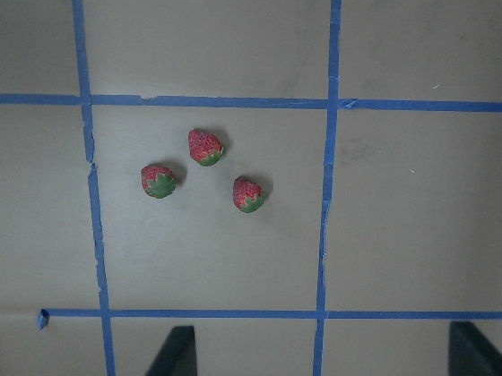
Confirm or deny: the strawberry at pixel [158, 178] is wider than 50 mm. No
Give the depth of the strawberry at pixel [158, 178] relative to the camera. Approximately 40.0 cm
